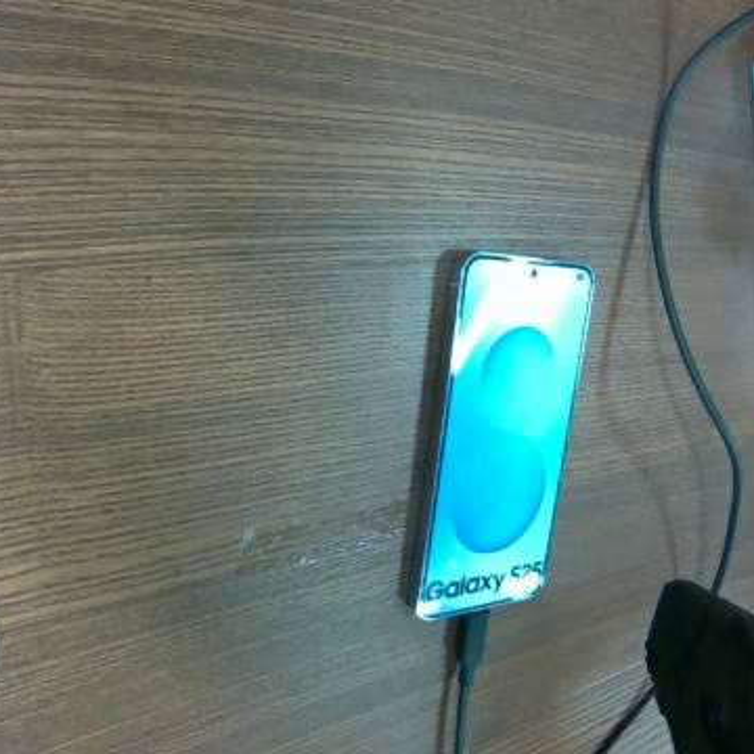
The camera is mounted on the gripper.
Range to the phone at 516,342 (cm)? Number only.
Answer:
26.4
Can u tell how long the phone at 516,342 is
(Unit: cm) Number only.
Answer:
14.4
